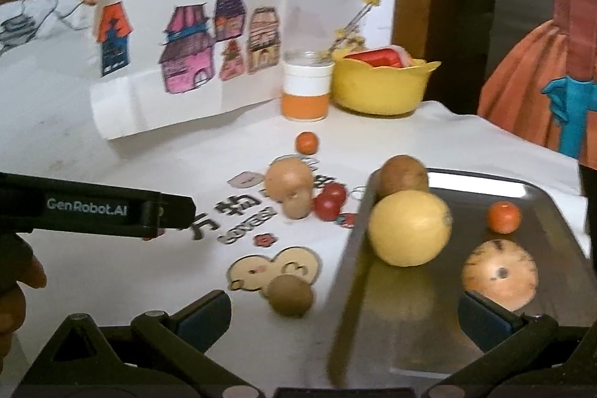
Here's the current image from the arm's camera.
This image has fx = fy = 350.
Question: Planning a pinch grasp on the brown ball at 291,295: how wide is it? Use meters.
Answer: 0.029 metres

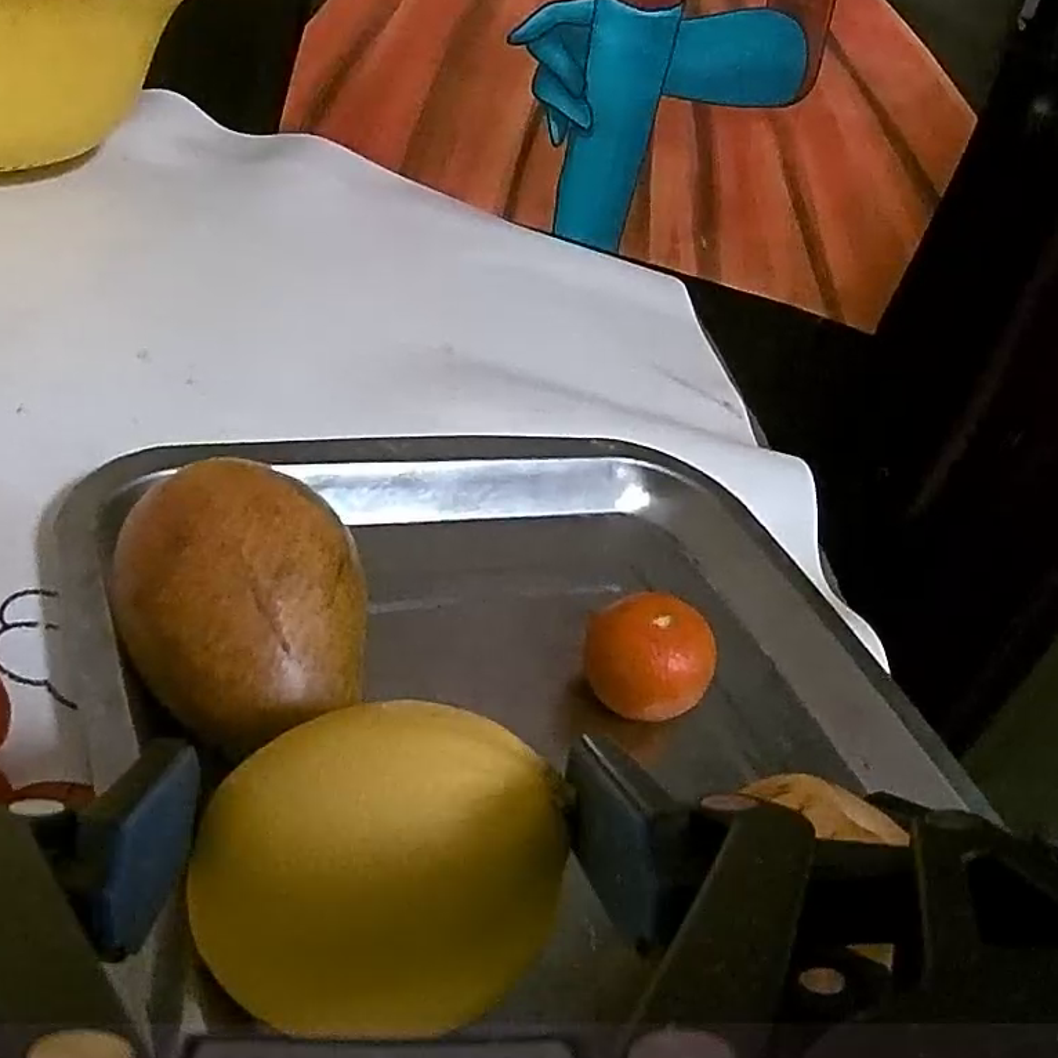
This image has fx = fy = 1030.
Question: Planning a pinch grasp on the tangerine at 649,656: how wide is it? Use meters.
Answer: 0.033 metres

